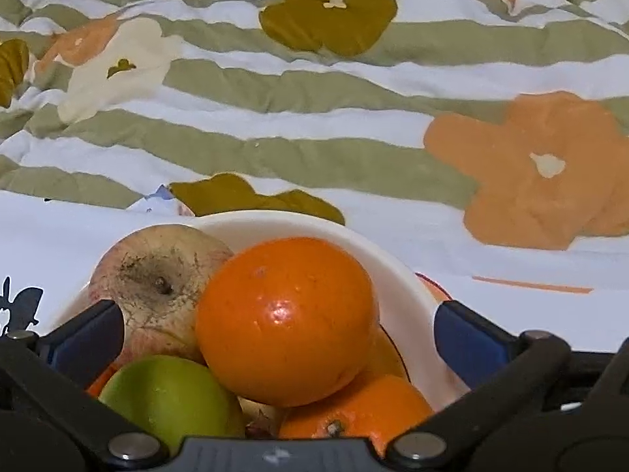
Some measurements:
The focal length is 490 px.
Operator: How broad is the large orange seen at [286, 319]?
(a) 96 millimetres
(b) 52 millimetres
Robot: (b)
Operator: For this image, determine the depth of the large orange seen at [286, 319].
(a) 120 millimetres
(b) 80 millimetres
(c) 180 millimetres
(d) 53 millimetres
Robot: (a)
